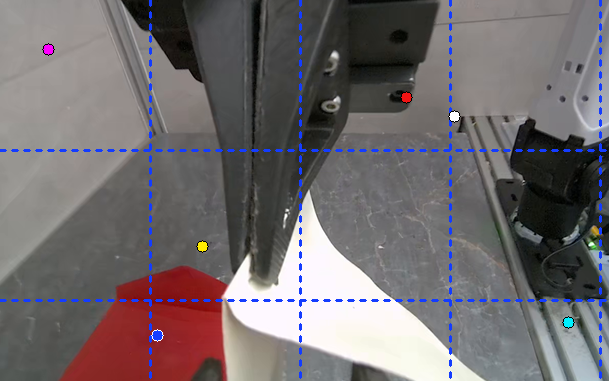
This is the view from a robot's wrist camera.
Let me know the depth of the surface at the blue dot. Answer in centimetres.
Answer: 40.5 cm.
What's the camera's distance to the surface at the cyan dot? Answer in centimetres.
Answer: 37.7 cm.
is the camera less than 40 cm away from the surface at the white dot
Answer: No.
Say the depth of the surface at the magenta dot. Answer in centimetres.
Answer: 59.3 cm.
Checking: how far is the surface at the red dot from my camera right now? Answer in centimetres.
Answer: 13.9 cm.
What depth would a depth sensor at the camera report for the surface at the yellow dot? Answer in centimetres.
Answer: 51.5 cm.
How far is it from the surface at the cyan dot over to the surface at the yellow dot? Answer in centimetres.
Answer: 45.5 cm.
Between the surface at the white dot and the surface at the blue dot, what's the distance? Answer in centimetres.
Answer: 66.3 cm.
